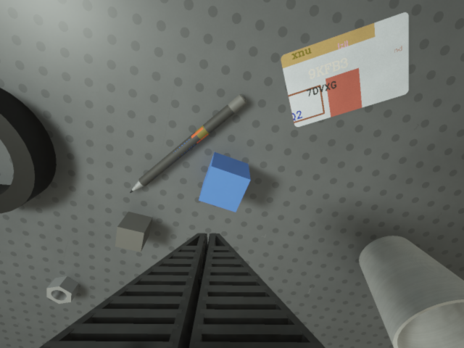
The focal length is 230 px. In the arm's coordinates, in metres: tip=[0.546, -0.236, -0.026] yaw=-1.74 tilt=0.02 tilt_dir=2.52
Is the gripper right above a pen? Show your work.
Pen: at (191, 141)
Spot straight below the gripper: (218, 173)
Gap right in the picture ≈ -0.022 m
Gap up in the picture ≈ 0.018 m
Picture right, in the arm's axes = (cos(yaw), sin(yaw)) = (cos(-1.74), sin(-1.74)) = (-0.168, -0.986)
Picture up, in the arm's axes = (-sin(yaw), cos(yaw)) = (0.986, -0.168)
Move = gap right × picture right + gap up × picture up = -0.022 × (-0.168, -0.986) + 0.018 × (0.986, -0.168) = (0.021, 0.019) m
Target = tip + move = (0.546, -0.236) + (0.021, 0.019) = (0.567, -0.217) m
Distance to move = √(0.021² + 0.019²) = 0.028 m
Lined up (within 0.02 m)? 0.028 ≥ 0.02, so no
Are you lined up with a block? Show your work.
Block: at (225, 182)
Spot straight below the gripper: (218, 173)
Gap right in the picture ≈ 0.005 m
Gap up in the picture ≈ -0.006 m
Picture right, in the arm's axes = (cos(yaw), sin(yaw)) = (cos(-1.74), sin(-1.74)) = (-0.168, -0.986)
Picture up, in the arm's axes = (-sin(yaw), cos(yaw)) = (0.986, -0.168)
Move = gap right × picture right + gap up × picture up = 0.005 × (-0.168, -0.986) + (-0.006) × (0.986, -0.168) = (-0.007, -0.004) m
Target = tip + move = (0.546, -0.236) + (-0.007, -0.004) = (0.539, -0.240) m
Distance to move = √((-0.007)² + (-0.004)²) = 0.008 m
Lined up (within 0.02 m)? 0.008 < 0.02, so yes
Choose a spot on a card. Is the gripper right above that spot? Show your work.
Card: at (349, 70)
Spot straight below the gripper: (218, 173)
Gap right in the picture ≈ 0.094 m
Gap up in the picture ≈ 0.070 m
Picture right, in the arm's axes = (cos(yaw), sin(yaw)) = (cos(-1.74), sin(-1.74)) = (-0.168, -0.986)
Picture up, in the arm's axes = (-sin(yaw), cos(yaw)) = (0.986, -0.168)
Move = gap right × picture right + gap up × picture up = 0.094 × (-0.168, -0.986) + 0.070 × (0.986, -0.168) = (0.053, -0.104) m
Target = tip + move = (0.546, -0.236) + (0.053, -0.104) = (0.599, -0.340) m
Distance to move = √(0.053² + (-0.104)²) = 0.117 m
Lined up (within 0.02 m)? 0.117 ≥ 0.02, so no
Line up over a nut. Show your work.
Nut: at (64, 286)
Spot straight below the gripper: (218, 173)
Gap right in the picture ≈ -0.171 m
Gap up in the picture ≈ -0.146 m
Picture right, in the arm's axes = (cos(yaw), sin(yaw)) = (cos(-1.74), sin(-1.74)) = (-0.168, -0.986)
Picture up, in the arm's axes = (-sin(yaw), cos(yaw)) = (0.986, -0.168)
Move = gap right × picture right + gap up × picture up = -0.171 × (-0.168, -0.986) + (-0.146) × (0.986, -0.168) = (-0.115, 0.193) m
Target = tip + move = (0.546, -0.236) + (-0.115, 0.193) = (0.431, -0.043) m
Distance to move = √((-0.115)² + 0.193²) = 0.225 m
Lined up before the move (within 0.02 m)? 0.225 ≥ 0.02, so no
